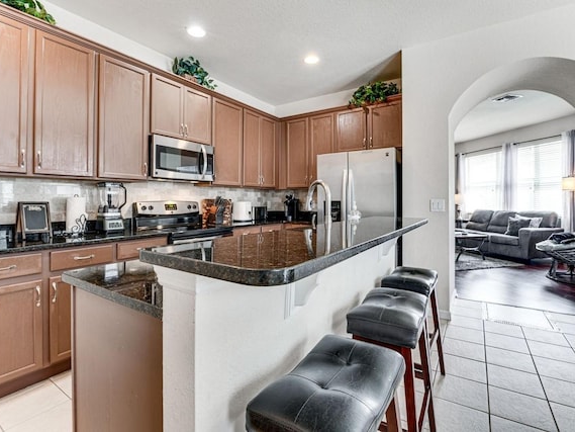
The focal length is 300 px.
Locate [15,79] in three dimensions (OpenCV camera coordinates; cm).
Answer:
(-183, -92, 208)

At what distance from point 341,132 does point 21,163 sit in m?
3.30

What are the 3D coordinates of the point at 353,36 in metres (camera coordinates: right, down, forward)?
(0.63, -1.71, 2.90)

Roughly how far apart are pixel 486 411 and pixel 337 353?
50.8 inches

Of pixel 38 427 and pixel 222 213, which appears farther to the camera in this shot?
pixel 222 213

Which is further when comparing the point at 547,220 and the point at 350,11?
the point at 547,220

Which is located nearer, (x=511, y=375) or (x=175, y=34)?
(x=511, y=375)

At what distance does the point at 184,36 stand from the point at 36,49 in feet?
3.98

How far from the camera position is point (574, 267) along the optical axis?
4.58 m

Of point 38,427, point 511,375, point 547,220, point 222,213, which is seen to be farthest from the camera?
point 547,220

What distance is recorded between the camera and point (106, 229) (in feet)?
8.69

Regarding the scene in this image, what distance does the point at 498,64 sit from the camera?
269 cm

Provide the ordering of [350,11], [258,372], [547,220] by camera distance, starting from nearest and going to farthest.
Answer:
[258,372] → [350,11] → [547,220]

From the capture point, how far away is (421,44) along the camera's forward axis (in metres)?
3.02

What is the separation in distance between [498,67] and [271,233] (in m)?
2.75

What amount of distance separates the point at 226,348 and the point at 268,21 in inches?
108

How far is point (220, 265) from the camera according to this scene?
665 millimetres

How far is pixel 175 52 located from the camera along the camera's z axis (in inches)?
127

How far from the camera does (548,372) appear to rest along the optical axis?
205 cm

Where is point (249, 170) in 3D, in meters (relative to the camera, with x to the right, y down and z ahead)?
(-0.52, -0.61, 4.11)

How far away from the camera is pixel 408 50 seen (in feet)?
10.2

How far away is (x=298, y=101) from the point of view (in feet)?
15.6

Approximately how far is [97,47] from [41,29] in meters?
0.37
